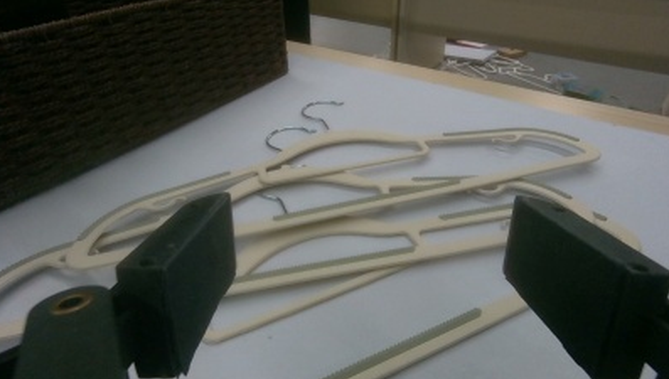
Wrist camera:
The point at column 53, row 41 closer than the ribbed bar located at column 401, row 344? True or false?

False

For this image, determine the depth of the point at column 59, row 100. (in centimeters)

It's roughly 30.6 cm from the lens.

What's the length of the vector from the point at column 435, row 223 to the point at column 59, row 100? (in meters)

Straight line: 0.323 m.

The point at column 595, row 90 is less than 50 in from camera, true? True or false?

False

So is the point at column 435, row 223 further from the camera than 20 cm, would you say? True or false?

True

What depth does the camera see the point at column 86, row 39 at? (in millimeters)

Estimated at 306 mm.

